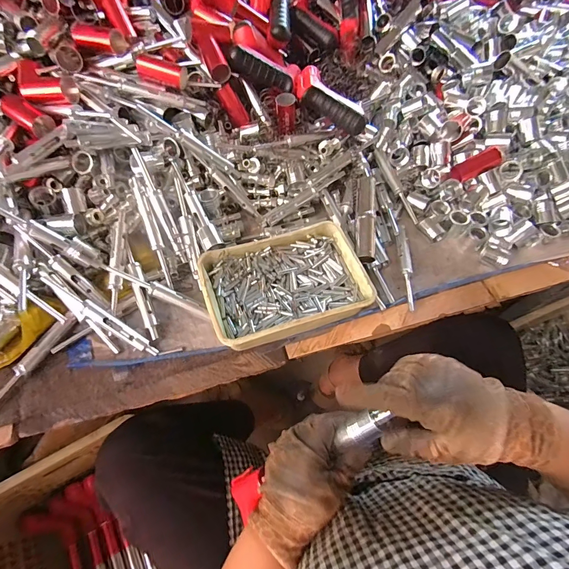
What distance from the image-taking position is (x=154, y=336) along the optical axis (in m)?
0.408

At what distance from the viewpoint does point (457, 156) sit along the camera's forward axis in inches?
20.66

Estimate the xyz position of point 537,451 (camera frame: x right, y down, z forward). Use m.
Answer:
(0.209, 0.139, 0.278)

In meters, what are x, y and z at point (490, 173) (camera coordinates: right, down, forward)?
(0.304, -0.164, 0.495)

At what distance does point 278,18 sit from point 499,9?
424 mm

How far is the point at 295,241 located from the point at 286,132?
190 millimetres

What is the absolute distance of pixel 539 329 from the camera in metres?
0.926

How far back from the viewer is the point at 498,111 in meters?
0.525

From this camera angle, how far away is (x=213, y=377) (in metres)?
0.400

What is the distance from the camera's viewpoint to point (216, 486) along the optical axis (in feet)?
1.668

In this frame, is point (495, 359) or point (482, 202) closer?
point (482, 202)

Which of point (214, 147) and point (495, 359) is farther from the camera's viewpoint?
point (495, 359)

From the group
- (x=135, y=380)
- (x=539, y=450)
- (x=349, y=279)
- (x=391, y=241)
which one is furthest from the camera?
(x=391, y=241)

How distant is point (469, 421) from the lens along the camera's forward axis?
0.900 feet

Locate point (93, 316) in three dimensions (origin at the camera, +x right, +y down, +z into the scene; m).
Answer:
(-0.225, 0.037, 0.395)

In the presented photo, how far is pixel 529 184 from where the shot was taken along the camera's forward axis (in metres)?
0.506

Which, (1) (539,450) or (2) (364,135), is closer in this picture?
(1) (539,450)

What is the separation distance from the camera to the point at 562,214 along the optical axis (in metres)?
0.511

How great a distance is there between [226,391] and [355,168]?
0.657m

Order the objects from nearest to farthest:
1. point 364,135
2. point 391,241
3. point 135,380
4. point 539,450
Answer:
point 539,450 → point 135,380 → point 391,241 → point 364,135

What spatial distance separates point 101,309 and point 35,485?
0.512 metres

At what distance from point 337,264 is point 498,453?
0.272 meters

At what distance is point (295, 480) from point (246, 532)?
0.070 m
